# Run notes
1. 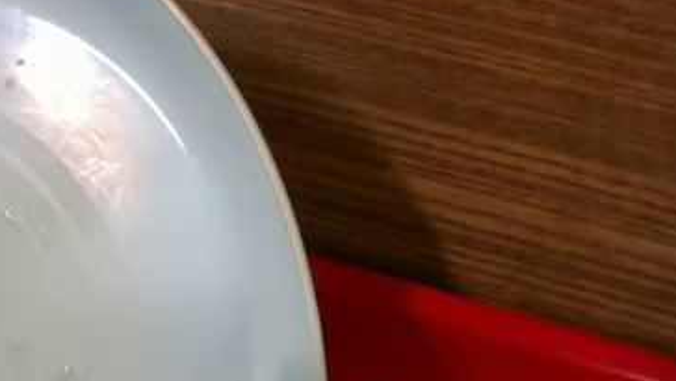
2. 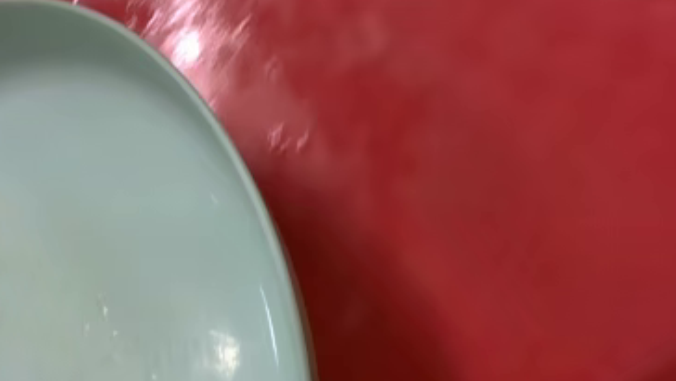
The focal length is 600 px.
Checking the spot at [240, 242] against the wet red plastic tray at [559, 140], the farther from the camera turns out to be the wet red plastic tray at [559, 140].
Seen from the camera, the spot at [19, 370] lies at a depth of 14.0 cm.
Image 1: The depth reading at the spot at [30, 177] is 11.9 cm.
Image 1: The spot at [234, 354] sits 10.9 cm from the camera.
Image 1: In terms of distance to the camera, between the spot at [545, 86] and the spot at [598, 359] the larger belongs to the spot at [545, 86].
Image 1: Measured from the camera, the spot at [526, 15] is 12.9 cm away.
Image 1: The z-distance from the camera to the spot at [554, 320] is 11.7 cm.
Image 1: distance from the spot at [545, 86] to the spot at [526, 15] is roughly 1.6 cm
